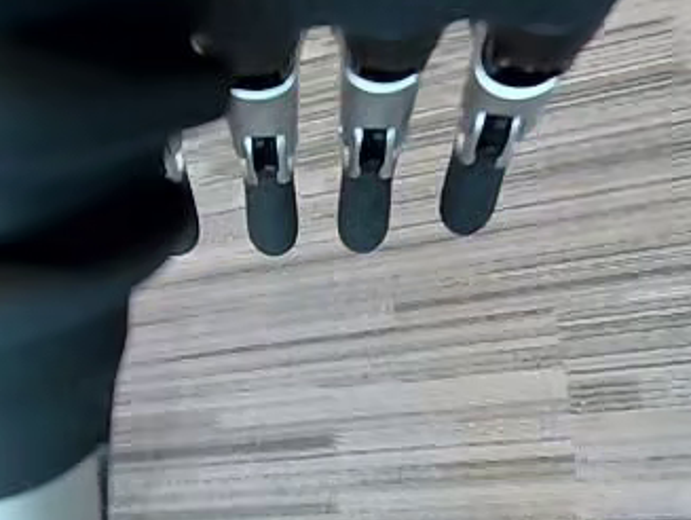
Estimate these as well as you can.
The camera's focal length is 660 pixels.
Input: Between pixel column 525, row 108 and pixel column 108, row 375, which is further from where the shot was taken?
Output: Pixel column 525, row 108
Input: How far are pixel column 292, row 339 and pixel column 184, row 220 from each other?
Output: 64.0 centimeters
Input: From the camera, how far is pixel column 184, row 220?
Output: 6.4 centimeters
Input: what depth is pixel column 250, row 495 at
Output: 63.2 centimeters
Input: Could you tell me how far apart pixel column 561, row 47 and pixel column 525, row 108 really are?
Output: 4.1 centimeters
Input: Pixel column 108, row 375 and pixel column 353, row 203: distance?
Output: 14.4 centimeters
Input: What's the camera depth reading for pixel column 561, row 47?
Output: 11.3 centimeters
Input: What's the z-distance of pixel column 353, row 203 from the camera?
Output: 19.6 centimeters
